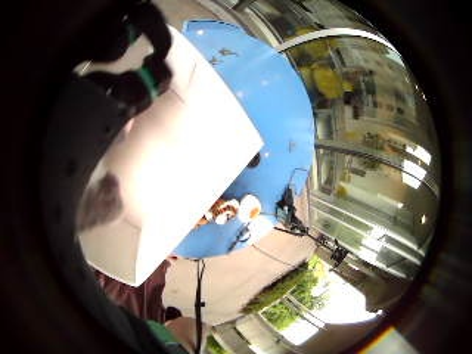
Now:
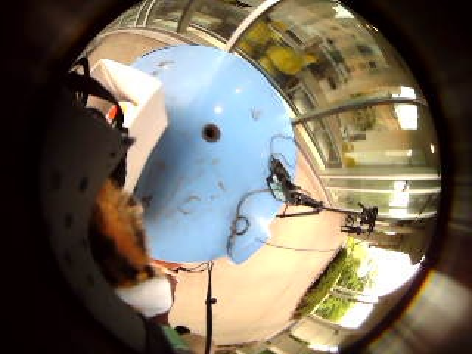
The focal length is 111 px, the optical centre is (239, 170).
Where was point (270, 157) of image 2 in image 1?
[286, 185]
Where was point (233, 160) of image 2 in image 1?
[260, 184]
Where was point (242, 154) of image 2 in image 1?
[268, 180]
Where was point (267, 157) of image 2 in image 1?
[284, 185]
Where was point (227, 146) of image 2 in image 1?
[261, 171]
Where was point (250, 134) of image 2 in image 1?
[280, 164]
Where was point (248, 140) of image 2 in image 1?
[277, 169]
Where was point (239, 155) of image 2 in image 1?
[266, 181]
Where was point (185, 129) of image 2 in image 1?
hidden
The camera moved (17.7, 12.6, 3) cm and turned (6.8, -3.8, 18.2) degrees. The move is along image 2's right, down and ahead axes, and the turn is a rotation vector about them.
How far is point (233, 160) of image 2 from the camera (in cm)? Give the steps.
In image 1: (260, 184)
Lens distortion: small
Corrected for the turn = (260, 184) rotated by (-6.8, 3.8, -18.2) degrees = (274, 189)
Shift in x = 274 − 233 = 41 px
Pixels from centre = 274 − 239 = 35 px
Depth = (focal length × move right − pixels from centre × move ahead) ÷ shift = (111 × 17.7 − 35 × 3) ÷ 41 = (1964.7 − 105) ÷ 41 = 1859.7 ÷ 41 = 45.4 cm
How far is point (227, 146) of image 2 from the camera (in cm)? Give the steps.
In image 1: (261, 171)
Lens distortion: small
Corrected for the turn = (261, 171) rotated by (-6.8, 3.8, -18.2) degrees = (270, 176)
Shift in x = 270 − 227 = 43 px
Pixels from centre = 270 − 239 = 31 px
Depth = (focal length × move right − pixels from centre × move ahead) ÷ shift = (111 × 17.7 − 31 × 3) ÷ 43 = (1964.7 − 93) ÷ 43 = 1871.7 ÷ 43 = 43.5 cm
